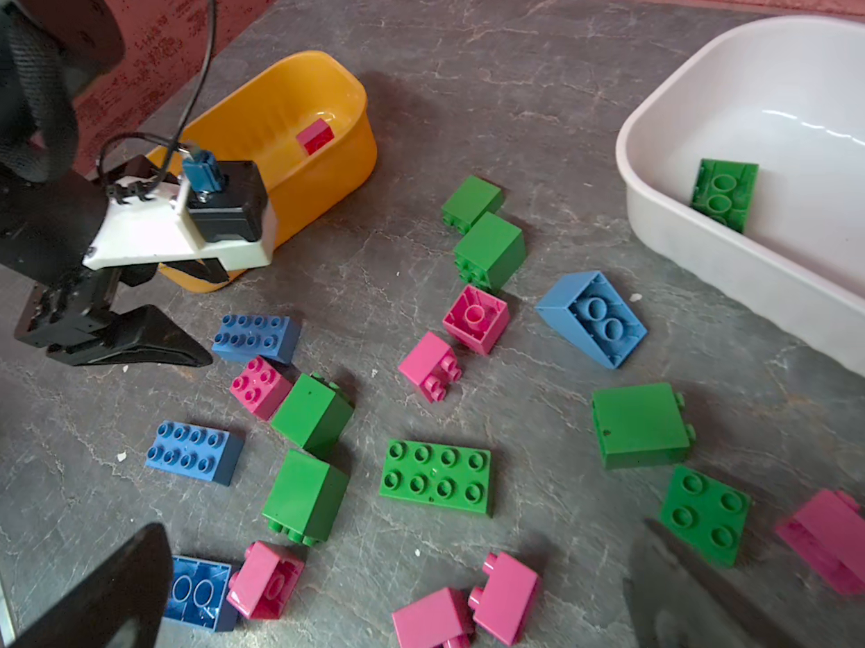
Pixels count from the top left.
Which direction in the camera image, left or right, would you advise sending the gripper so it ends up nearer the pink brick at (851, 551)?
right
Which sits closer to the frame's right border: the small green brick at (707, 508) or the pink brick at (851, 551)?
the pink brick
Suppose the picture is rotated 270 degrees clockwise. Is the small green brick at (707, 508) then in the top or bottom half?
top
